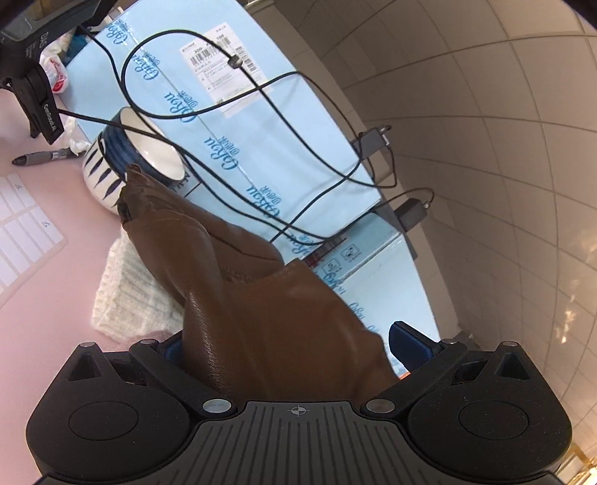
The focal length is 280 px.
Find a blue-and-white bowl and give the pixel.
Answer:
(127,160)

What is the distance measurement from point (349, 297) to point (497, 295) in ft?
12.719

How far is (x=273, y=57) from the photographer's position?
28.7 centimetres

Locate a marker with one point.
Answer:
(41,156)

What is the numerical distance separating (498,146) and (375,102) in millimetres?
1751

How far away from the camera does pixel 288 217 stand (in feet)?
1.206

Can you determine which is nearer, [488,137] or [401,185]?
[488,137]

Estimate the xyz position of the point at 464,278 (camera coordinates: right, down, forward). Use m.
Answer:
(2.690, 0.374, 3.967)

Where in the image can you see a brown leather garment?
(261,306)

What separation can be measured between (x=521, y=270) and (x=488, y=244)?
21.51 inches

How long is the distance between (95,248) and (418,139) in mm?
3296

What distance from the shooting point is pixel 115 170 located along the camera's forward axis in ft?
0.696

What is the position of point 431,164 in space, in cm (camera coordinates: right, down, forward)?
(155.7, -107.8, 289.8)

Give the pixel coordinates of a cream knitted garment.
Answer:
(127, 294)

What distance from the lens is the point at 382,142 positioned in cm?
45.2

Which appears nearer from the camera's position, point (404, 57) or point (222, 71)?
point (222, 71)

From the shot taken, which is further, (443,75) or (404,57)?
(404,57)

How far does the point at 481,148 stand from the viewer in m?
1.934

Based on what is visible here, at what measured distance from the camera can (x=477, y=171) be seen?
2.194 metres

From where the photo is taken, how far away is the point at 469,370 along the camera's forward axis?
80mm

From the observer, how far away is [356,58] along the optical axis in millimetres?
2556
